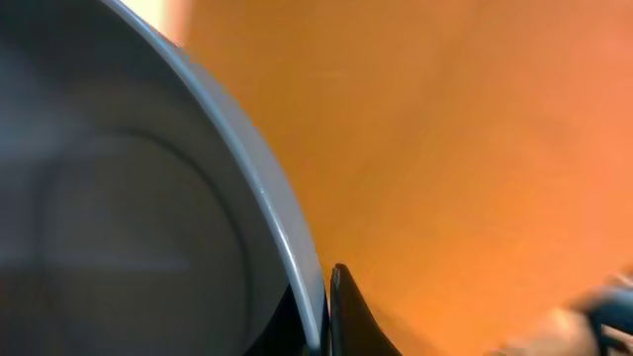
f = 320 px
need distance point column 536, row 299 to the dark-blue plate located at column 148, row 198
(1) 382 mm (2) 240 mm (3) 966 mm (4) 607 mm
Answer:
(4) 607 mm
In this picture, how far from the camera is the dark-blue plate located at column 148, row 198?
(1) 138 mm (2) 285 mm
Answer:
(1) 138 mm
So how far away from us is point column 365, row 38 in this picture?
(1) 441 mm (2) 235 mm
Answer:
(1) 441 mm
